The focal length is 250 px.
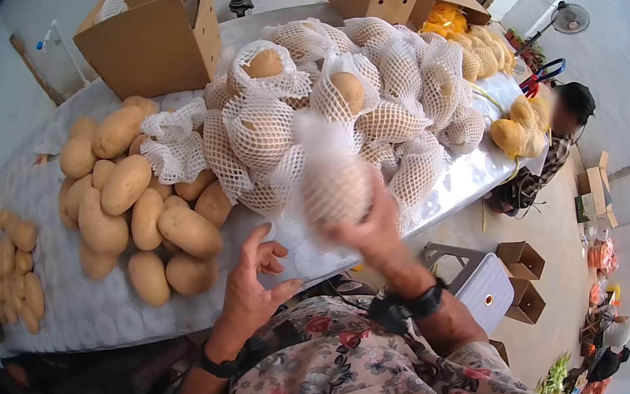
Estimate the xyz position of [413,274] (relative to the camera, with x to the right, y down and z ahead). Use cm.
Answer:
(10.9, 8.7, 25.1)

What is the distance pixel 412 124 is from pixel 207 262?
1.300ft

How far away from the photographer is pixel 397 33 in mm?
427

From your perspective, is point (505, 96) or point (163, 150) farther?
point (505, 96)

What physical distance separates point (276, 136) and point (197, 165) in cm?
13.4

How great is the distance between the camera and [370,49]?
405 mm

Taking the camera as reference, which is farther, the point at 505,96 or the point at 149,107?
the point at 505,96

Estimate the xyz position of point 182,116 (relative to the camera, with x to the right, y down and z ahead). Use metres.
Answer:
(-0.191, -0.113, 0.305)

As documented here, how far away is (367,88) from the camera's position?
345 mm

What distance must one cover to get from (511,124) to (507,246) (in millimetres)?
1011

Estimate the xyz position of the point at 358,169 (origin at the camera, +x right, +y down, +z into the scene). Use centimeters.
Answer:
(4.0, -2.5, 22.4)

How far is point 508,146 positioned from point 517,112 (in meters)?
0.141

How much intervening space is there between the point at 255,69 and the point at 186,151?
0.171 meters

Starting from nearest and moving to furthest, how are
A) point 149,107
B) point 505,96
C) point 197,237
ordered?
point 197,237 → point 149,107 → point 505,96

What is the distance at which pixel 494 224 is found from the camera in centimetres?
125.9

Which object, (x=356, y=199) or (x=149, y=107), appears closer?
(x=356, y=199)

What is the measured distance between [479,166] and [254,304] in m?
0.583

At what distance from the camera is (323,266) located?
412mm

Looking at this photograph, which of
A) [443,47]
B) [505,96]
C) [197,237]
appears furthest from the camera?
[505,96]

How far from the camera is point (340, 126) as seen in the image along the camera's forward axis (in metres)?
0.324

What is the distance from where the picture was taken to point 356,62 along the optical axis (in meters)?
0.362

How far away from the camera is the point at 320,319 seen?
34.8 centimetres

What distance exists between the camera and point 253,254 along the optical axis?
26.3cm
